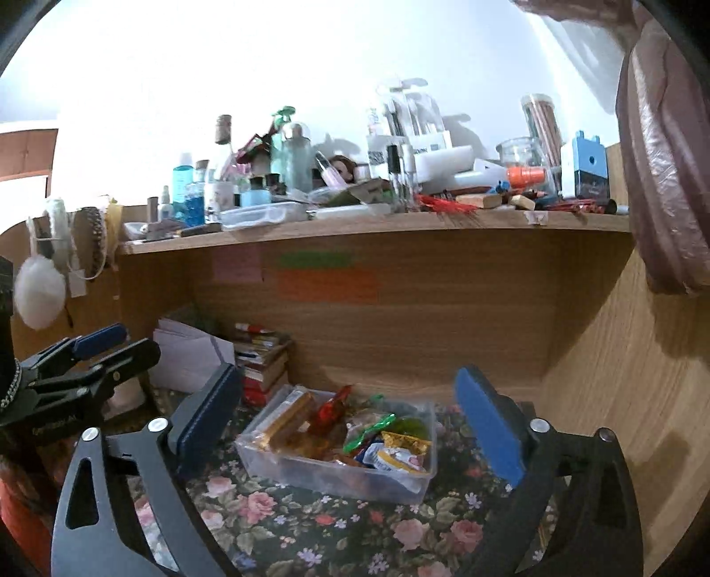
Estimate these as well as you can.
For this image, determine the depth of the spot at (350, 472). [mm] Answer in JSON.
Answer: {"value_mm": 269}
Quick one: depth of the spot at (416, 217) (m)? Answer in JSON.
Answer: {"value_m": 0.215}
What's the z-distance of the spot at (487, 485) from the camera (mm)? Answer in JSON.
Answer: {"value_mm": 271}
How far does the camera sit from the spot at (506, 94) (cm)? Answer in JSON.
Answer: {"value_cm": 32.2}
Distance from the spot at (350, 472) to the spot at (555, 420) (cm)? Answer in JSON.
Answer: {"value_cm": 33.3}
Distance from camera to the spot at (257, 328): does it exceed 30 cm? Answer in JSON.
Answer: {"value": true}
